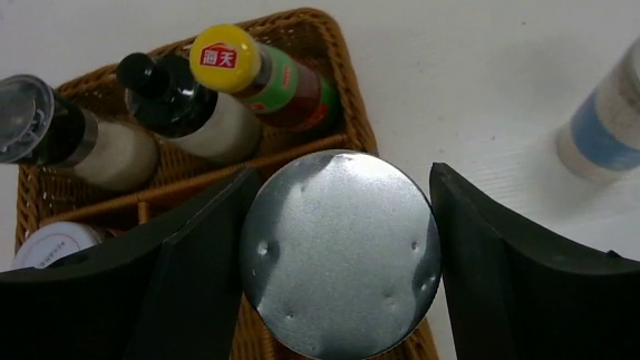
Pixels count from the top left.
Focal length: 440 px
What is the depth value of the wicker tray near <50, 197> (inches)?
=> Roughly 14.6 in
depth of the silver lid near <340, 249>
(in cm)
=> Roughly 12.0 cm
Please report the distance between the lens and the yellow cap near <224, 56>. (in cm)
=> Roughly 21.1 cm
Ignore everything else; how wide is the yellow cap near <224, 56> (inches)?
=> Roughly 1.3 in
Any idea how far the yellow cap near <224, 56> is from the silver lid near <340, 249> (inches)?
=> Roughly 5.0 in
